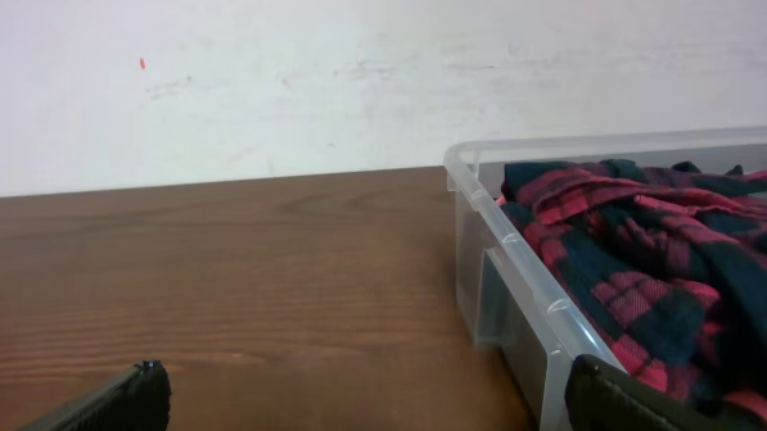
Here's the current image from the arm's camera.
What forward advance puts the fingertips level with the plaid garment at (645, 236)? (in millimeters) 108 mm.
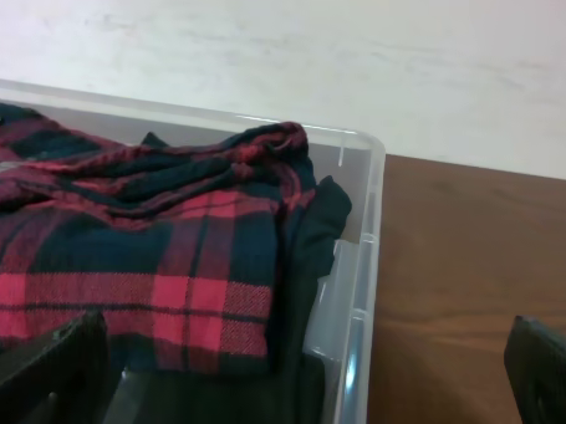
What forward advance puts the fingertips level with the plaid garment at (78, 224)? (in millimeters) 88 mm.
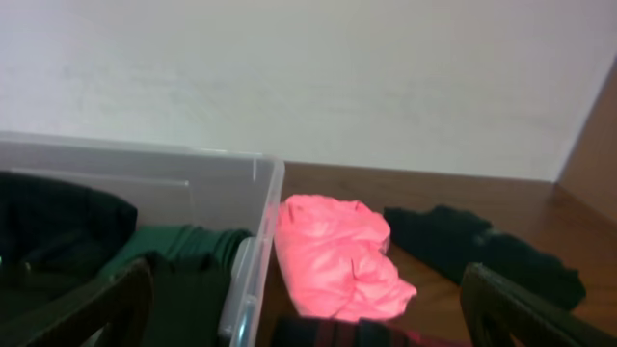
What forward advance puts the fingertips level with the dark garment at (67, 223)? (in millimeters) 185 mm.
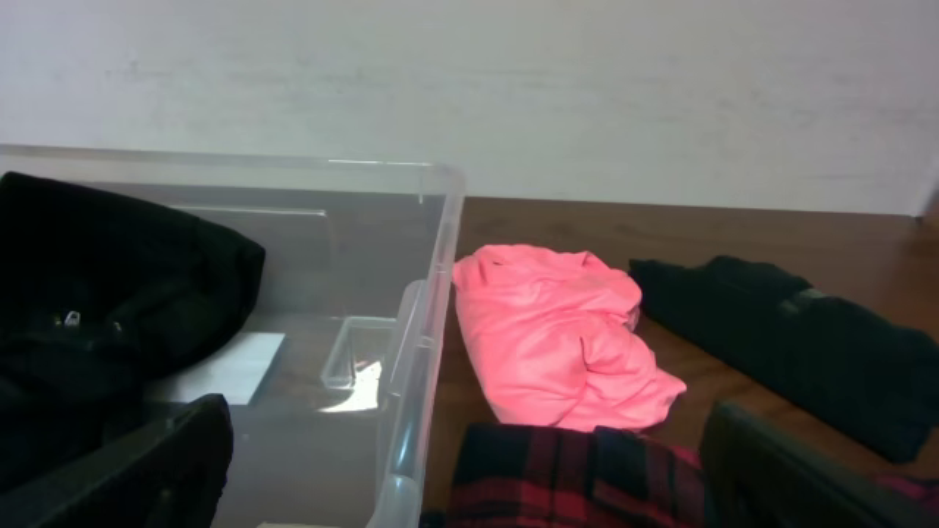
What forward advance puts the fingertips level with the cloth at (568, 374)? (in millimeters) 164 mm.
